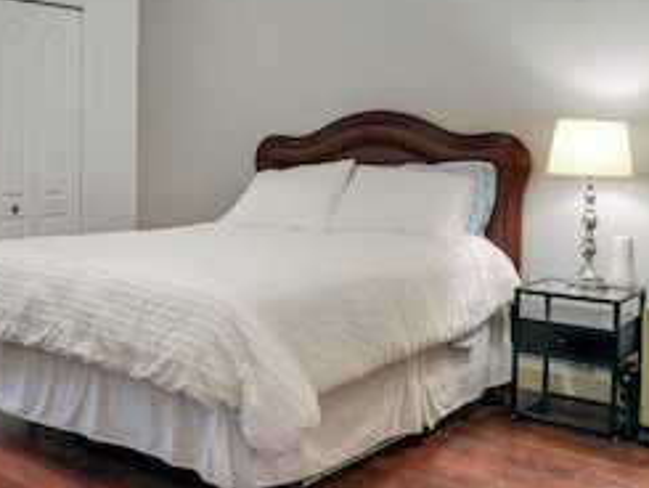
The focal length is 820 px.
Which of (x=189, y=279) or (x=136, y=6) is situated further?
(x=136, y=6)

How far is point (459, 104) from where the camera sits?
14.3 feet

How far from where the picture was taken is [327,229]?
4.05 m

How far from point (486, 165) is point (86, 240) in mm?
1954

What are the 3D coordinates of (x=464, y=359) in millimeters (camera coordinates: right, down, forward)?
(553, 478, 3770)

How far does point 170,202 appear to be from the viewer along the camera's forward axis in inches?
217

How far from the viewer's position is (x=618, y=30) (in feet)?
12.9

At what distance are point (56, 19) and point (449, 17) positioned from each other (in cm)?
238

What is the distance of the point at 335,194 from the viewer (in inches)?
165

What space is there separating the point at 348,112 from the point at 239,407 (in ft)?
8.72

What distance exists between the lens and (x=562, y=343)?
371cm

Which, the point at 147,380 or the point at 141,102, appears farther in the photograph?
the point at 141,102

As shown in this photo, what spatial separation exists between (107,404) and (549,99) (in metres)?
2.54

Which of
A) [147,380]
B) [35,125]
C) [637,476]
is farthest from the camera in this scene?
[35,125]

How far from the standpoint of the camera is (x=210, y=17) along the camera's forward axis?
518 cm

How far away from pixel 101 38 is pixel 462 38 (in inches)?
91.8

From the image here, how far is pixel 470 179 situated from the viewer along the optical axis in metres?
4.09

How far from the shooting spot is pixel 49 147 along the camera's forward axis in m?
4.95

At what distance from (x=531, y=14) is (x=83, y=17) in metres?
2.69

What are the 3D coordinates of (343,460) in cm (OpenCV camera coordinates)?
(4, 72, 292)

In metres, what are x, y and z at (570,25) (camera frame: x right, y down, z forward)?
(1.08, -1.01, 4.05)

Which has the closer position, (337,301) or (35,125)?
(337,301)

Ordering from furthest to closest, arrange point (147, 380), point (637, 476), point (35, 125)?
point (35, 125), point (637, 476), point (147, 380)
